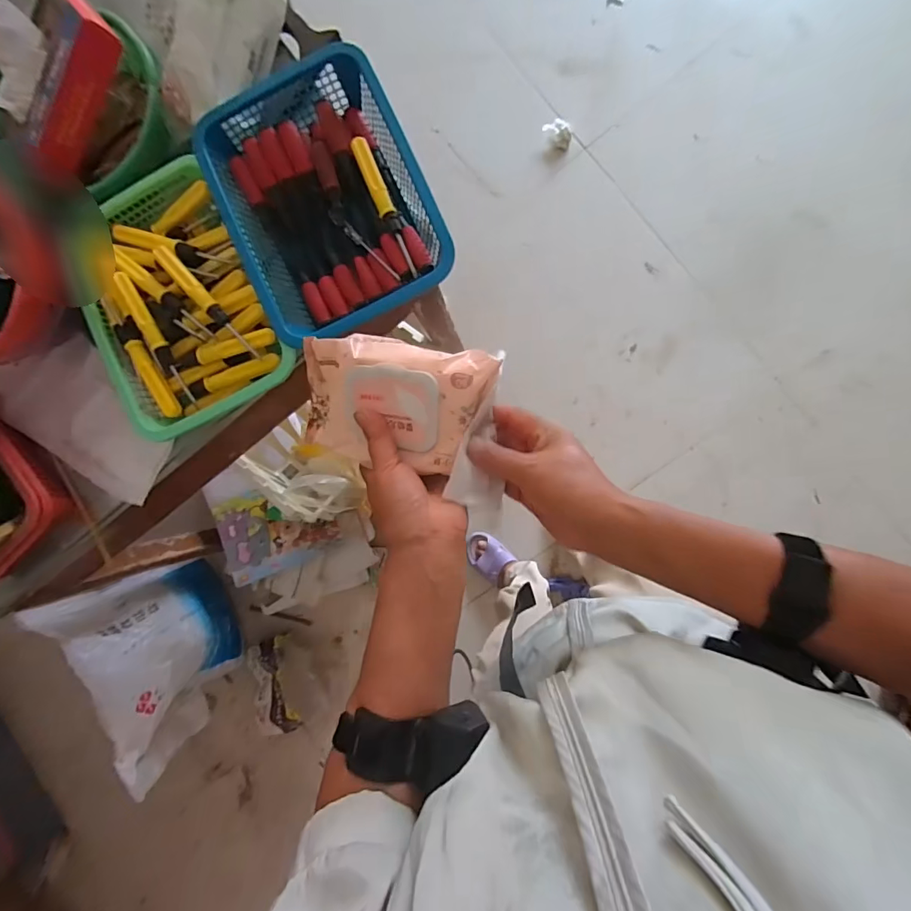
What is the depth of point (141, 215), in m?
0.531
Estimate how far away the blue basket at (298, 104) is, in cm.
54.2
